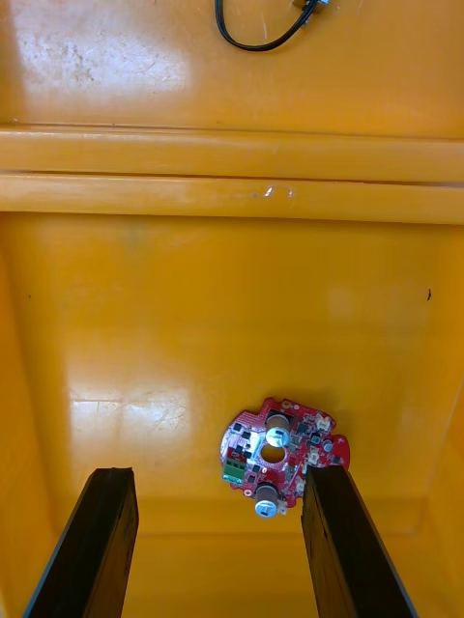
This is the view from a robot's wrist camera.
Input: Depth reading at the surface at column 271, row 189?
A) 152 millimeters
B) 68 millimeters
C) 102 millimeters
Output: A
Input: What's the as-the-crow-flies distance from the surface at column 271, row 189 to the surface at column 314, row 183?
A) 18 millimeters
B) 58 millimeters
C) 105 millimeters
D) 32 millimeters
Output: A
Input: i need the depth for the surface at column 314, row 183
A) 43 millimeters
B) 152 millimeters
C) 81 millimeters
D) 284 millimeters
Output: B
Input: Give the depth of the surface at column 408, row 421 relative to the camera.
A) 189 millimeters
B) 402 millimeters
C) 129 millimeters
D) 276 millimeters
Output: D
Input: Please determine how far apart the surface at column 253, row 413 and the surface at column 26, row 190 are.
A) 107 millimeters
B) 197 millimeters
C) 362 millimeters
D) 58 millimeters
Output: B
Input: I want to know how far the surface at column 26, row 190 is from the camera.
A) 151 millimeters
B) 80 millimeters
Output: A
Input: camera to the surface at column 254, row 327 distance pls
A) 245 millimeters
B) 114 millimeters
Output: A
